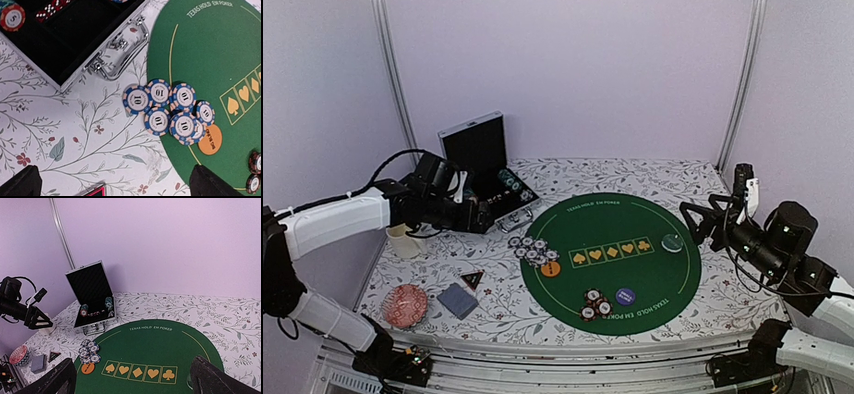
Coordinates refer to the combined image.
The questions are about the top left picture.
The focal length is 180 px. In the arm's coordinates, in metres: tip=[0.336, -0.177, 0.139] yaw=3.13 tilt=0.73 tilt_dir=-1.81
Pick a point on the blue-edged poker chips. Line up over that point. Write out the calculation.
Blue-edged poker chips: at (183, 97)
Going straight down, the gripper lands at: (95, 152)
Error right in the picture: about 0.123 m
Error up in the picture: about 0.073 m
Picture right, in the arm's axes = (cos(yaw), sin(yaw)) = (cos(3.13), sin(3.13)) = (-1.000, 0.012)
Picture up, in the arm's axes = (-sin(yaw), cos(yaw)) = (-0.012, -1.000)
Move = error right * picture right + error up * picture up = 0.123 * (-1.000, 0.012) + 0.073 * (-0.012, -1.000) = (-0.124, -0.072) m
Goal = tip + move = (0.336, -0.177) + (-0.124, -0.072) = (0.212, -0.249) m
Distance to move = sqrt((-0.124)^2 + (-0.072)^2) = 0.143 m
Already lined up (within 0.02 m)? 0.143 >= 0.02, so no
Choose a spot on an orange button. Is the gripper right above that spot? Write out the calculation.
Orange button: at (210, 139)
Going straight down, the gripper lands at: (95, 152)
Error right in the picture: about 0.173 m
Error up in the picture: about 0.008 m
Picture right, in the arm's axes = (cos(yaw), sin(yaw)) = (cos(3.13), sin(3.13)) = (-1.000, 0.012)
Picture up, in the arm's axes = (-sin(yaw), cos(yaw)) = (-0.012, -1.000)
Move = error right * picture right + error up * picture up = 0.173 * (-1.000, 0.012) + 0.008 * (-0.012, -1.000) = (-0.173, -0.006) m
Goal = tip + move = (0.336, -0.177) + (-0.173, -0.006) = (0.163, -0.183) m
Distance to move = sqrt((-0.173)^2 + (-0.006)^2) = 0.173 m
Lined up (within 0.02 m)? 0.173 >= 0.02, so no
